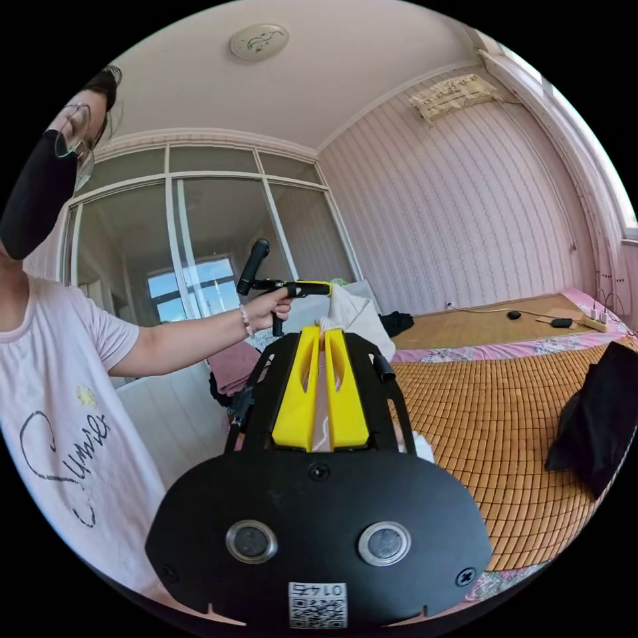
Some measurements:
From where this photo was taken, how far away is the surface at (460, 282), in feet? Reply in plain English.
The depth of the surface at (460, 282) is 5 feet.
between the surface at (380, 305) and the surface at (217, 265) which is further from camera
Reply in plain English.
Comparing the surface at (217, 265) and the surface at (380, 305), the more distant object is the surface at (380, 305).
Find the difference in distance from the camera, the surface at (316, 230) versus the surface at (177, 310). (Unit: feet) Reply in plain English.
The offset in depth of the surface at (316, 230) relative to the surface at (177, 310) is 3 feet.
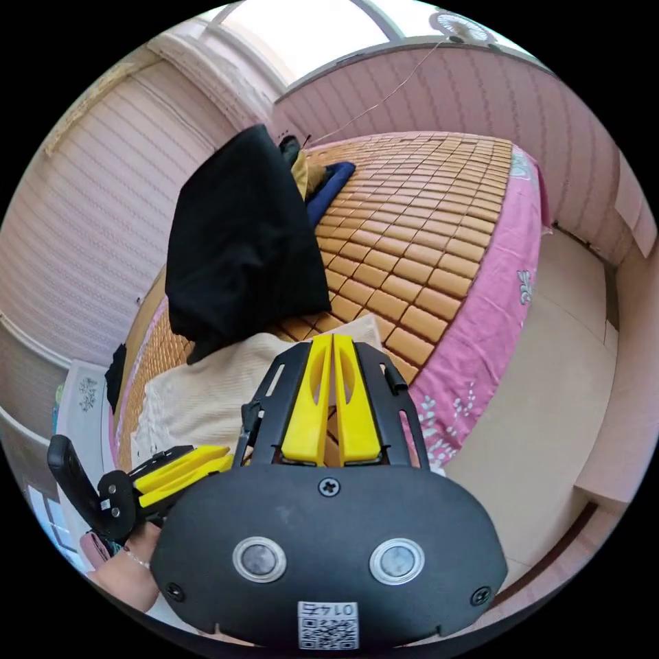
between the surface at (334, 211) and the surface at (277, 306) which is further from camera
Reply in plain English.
Comparing the surface at (277, 306) and the surface at (334, 211), the more distant object is the surface at (334, 211).
